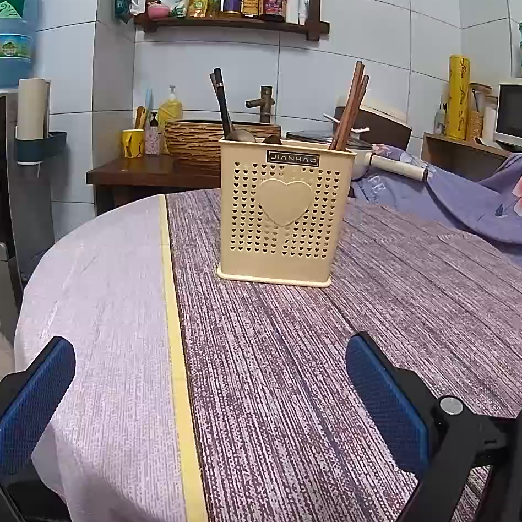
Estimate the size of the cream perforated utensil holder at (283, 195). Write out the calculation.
Physical size ~ 13.0 cm
Edge pixels: (221, 206), (341, 217)
Size in pixels = sqrt((341 - 221)**2 + (217 - 206)**2) = 121 px
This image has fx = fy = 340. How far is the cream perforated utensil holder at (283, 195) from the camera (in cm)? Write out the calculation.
Distance from the camera = focal length * physical size / size in pixels = 340 * 13.0 / 121 = 36.5 cm
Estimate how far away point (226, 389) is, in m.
0.23
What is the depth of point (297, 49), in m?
1.19
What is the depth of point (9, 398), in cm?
7.2
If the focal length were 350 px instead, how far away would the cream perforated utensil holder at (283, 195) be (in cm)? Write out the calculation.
Distance from the camera = focal length * physical size / size in pixels = 350 * 13.0 / 121 = 37.6 cm
